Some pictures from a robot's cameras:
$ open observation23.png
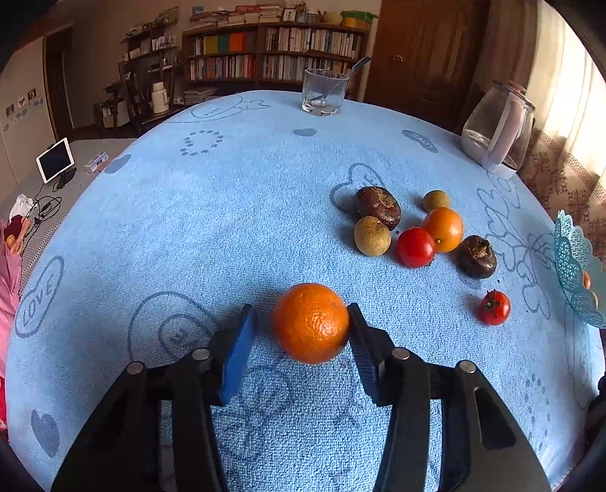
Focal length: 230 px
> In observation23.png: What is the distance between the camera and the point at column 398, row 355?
Along the camera's viewing axis, the point at column 398, row 355 is 72 millimeters out.
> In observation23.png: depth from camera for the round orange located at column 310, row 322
The round orange located at column 310, row 322 has a depth from the camera of 94 millimeters.
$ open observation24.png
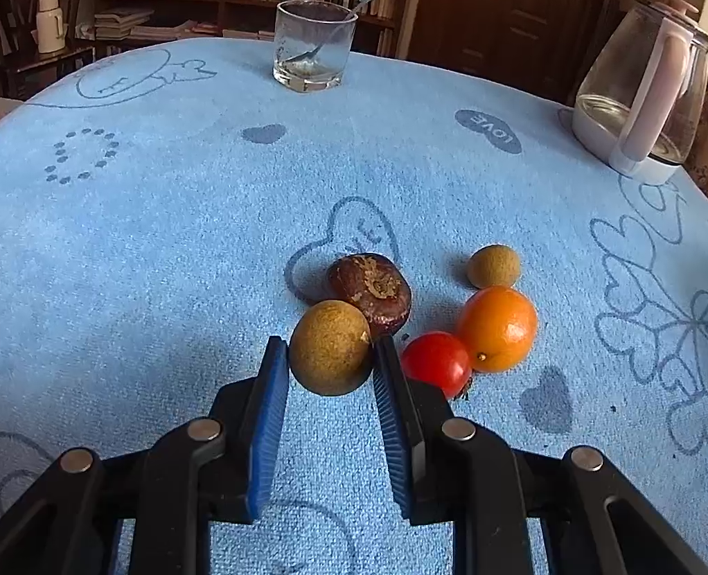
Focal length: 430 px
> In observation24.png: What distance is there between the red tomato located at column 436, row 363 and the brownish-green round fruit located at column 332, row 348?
As the crow flies, the red tomato located at column 436, row 363 to the brownish-green round fruit located at column 332, row 348 is 60 millimeters.
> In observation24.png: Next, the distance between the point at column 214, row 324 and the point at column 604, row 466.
distance from the point at column 214, row 324 to the point at column 604, row 466 is roughly 156 millimeters
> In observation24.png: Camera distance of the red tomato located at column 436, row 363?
Looking through the camera, the red tomato located at column 436, row 363 is about 160 millimeters away.
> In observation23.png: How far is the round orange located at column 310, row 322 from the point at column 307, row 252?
Taking depth into account, the round orange located at column 310, row 322 and the point at column 307, row 252 are 69 millimeters apart.
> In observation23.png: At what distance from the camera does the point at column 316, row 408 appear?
As far as I can tell, the point at column 316, row 408 is 94 millimeters from the camera.
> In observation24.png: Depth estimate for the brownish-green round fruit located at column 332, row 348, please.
The depth at the brownish-green round fruit located at column 332, row 348 is 115 millimeters.
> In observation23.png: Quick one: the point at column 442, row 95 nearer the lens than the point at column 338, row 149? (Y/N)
N
